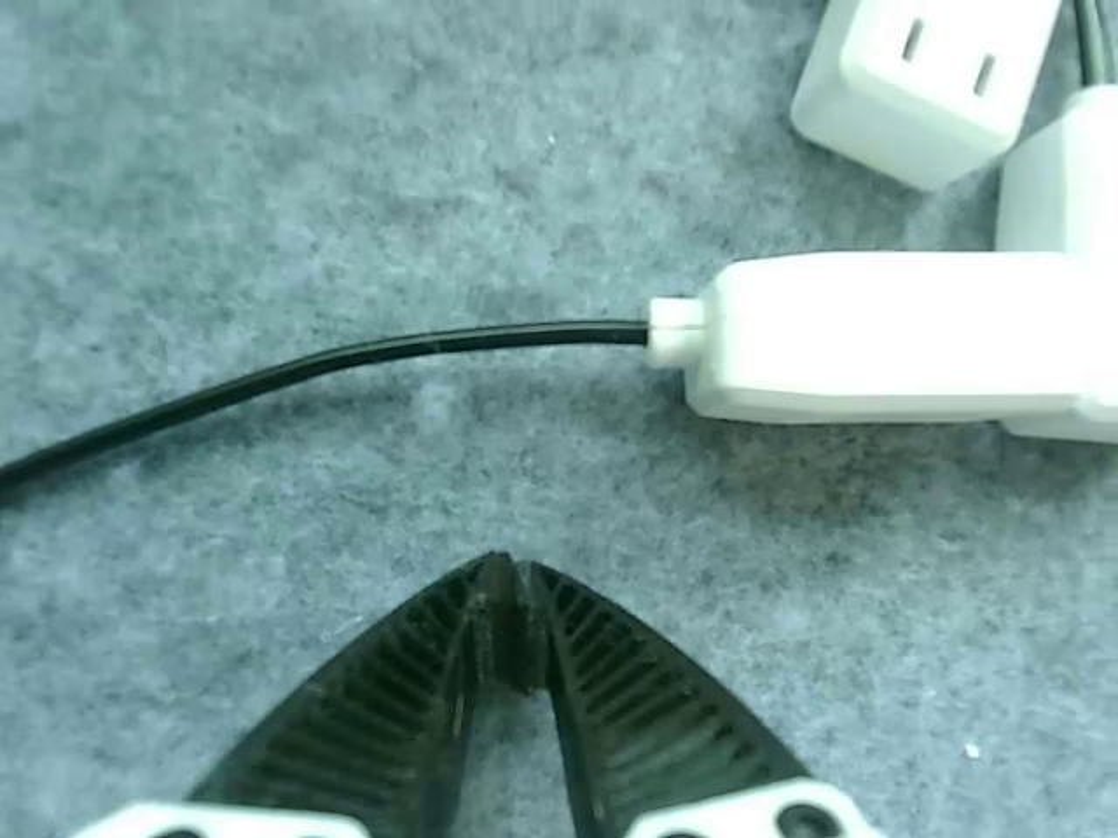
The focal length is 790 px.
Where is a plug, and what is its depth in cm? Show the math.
Pixel: (914, 88)
Endpoints: (817, 37), (1026, 107)
Apparent span = √((1026 - 817)² + (107 - 37)²) = 220 px
Actual span ≈ 3.3 cm
Distance = focal length × actual span / apparent span = 790 × 3.3 / 220 = 11.8 cm
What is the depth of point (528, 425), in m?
0.123
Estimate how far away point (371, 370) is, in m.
0.120
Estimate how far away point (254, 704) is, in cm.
11.6
